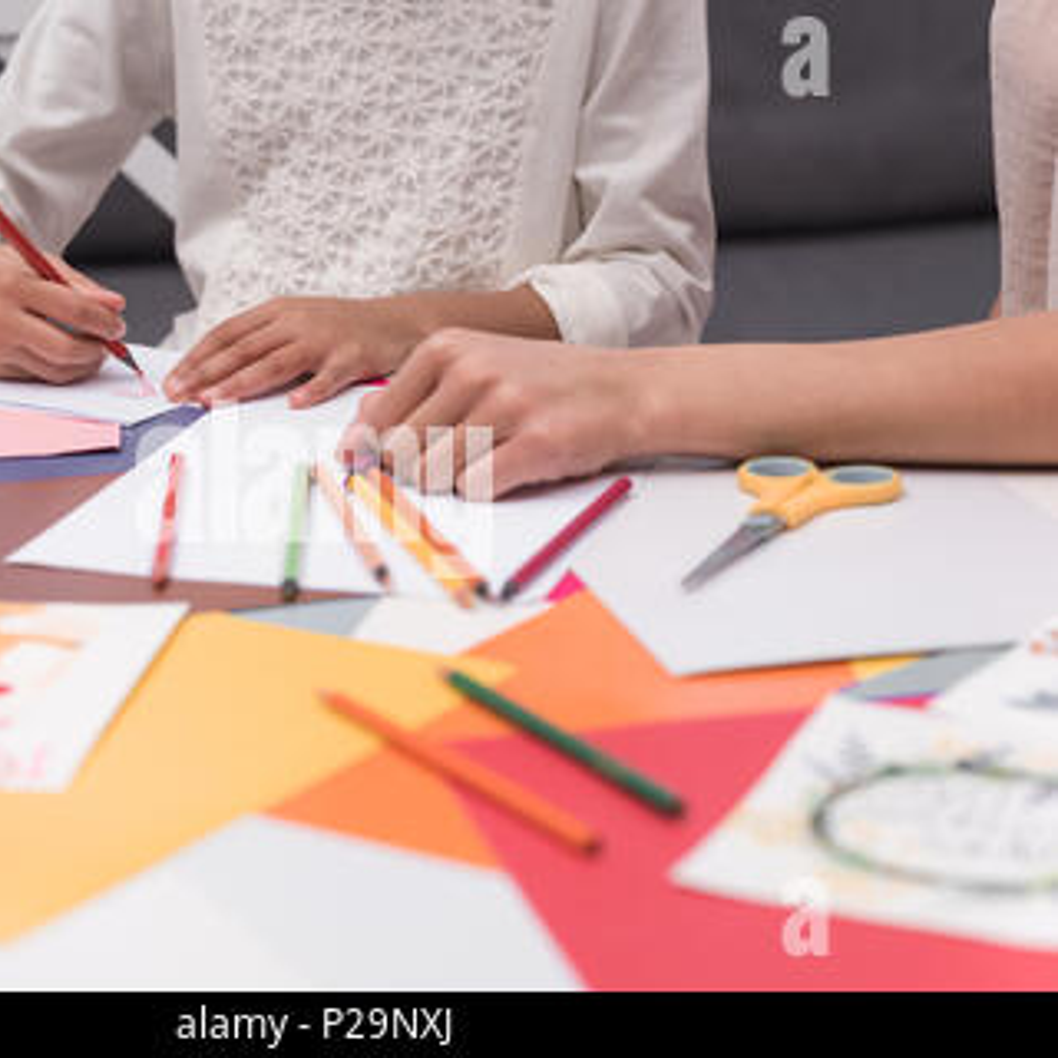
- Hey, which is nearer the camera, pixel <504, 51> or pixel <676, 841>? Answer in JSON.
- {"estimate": "pixel <676, 841>"}
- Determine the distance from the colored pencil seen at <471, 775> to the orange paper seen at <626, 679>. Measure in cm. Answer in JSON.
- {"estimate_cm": 11.3}
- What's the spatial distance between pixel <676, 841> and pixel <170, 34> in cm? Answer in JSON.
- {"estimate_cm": 106.4}
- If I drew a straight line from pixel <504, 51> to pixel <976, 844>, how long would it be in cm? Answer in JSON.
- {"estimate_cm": 96.7}
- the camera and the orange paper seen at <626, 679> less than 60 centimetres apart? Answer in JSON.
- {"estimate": false}
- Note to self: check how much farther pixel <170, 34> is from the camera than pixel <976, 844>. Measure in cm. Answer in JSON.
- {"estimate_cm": 93.4}
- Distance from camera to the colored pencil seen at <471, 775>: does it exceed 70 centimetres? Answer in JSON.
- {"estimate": true}
